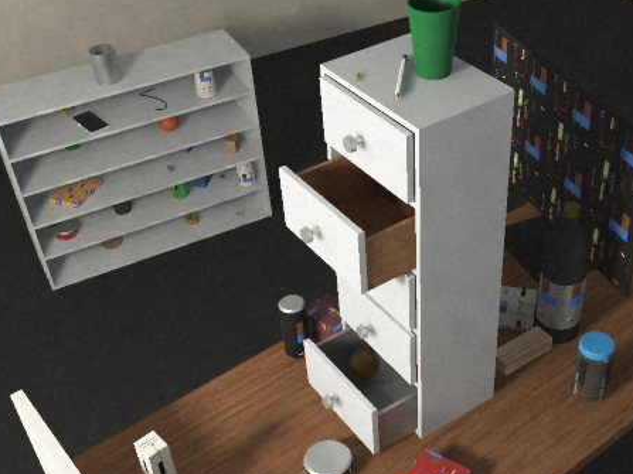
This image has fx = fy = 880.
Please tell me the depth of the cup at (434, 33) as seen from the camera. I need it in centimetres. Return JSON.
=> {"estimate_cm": 126}
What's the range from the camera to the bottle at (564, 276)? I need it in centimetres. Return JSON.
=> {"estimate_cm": 165}
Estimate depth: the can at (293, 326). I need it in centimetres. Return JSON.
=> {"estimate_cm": 173}
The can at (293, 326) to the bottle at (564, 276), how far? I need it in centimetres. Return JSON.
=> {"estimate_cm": 53}
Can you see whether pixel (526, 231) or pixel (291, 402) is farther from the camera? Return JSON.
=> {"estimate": "pixel (526, 231)"}
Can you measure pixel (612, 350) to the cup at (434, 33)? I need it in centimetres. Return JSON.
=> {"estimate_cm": 68}
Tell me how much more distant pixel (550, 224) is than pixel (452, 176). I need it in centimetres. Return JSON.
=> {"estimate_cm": 68}
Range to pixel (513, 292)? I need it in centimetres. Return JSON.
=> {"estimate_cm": 188}
